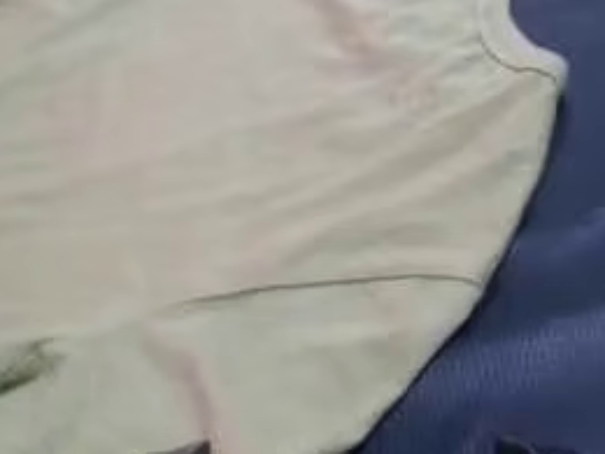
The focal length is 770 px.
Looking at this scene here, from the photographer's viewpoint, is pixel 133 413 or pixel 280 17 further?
pixel 280 17

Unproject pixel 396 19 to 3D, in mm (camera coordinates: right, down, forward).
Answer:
(52, -113, 428)

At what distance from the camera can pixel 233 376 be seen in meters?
0.28

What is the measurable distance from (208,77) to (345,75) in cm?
8.3

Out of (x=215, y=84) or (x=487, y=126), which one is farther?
(x=215, y=84)

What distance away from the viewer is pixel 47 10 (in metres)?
0.57

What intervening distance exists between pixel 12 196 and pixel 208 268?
0.461 ft

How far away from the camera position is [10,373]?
30.4cm

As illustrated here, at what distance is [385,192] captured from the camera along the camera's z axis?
327 millimetres

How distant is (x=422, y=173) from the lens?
32.9cm

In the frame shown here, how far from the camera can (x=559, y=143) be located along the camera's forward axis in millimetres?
324

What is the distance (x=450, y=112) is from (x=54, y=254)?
0.633 feet

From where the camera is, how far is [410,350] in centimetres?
26.3

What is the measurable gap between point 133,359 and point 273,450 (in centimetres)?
7.5

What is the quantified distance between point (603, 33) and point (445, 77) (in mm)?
78

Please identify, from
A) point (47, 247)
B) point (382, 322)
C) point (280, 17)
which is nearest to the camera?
point (382, 322)

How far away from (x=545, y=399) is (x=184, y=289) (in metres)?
0.15

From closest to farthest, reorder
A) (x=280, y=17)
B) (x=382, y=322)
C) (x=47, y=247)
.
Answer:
(x=382, y=322) → (x=47, y=247) → (x=280, y=17)

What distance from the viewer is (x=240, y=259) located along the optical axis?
12.60 inches

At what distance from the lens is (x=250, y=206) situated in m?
0.34

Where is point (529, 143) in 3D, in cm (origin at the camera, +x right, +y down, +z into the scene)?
(9.6, -3.5, 32.4)

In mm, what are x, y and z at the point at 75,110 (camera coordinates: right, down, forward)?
(-131, -67, 452)

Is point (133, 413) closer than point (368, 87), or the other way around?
point (133, 413)
